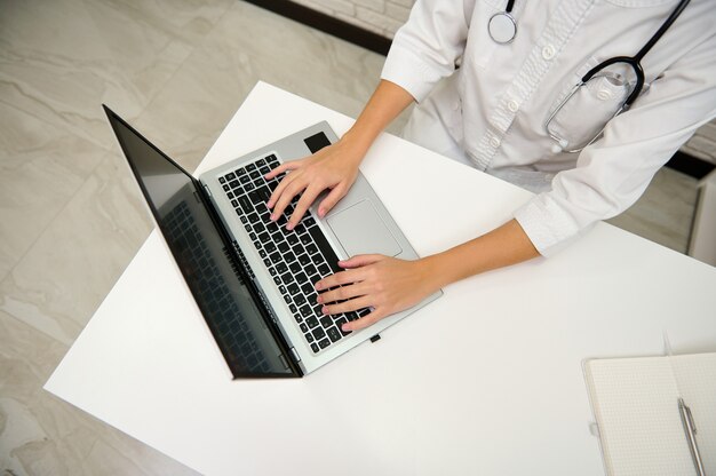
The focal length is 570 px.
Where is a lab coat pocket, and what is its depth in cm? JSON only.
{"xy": [587, 110], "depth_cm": 74.8}
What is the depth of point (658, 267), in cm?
77.9
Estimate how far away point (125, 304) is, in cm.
74.2
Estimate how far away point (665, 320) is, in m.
0.756
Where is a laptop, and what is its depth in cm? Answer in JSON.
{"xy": [262, 252], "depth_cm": 76.1}
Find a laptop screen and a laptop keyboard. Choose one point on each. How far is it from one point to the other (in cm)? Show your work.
Laptop screen: at (201, 258), depth ≈ 68.3 cm
Laptop keyboard: at (287, 251), depth ≈ 76.3 cm
Gap in the image plane ≈ 9.4 cm
Depth gap = 76.3 − 68.3 = 8.0 cm
Distance = √(gap in the image plane² + depth gap²) = √(9.4² + 8.0²) = 12.3 cm
